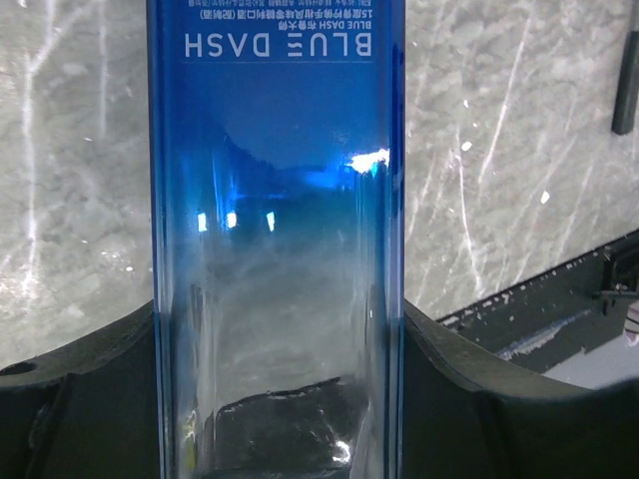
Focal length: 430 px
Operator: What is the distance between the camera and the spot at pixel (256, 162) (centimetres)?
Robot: 9.7 centimetres.
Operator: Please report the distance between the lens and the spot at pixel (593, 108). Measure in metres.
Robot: Estimated at 0.357 metres.
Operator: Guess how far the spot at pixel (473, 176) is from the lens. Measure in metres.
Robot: 0.318 metres.
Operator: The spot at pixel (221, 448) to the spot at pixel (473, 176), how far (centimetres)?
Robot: Estimated: 27.2 centimetres.
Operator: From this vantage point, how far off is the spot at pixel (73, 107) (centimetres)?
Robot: 19.1 centimetres from the camera.
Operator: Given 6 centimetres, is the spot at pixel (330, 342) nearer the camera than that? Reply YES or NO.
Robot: NO.
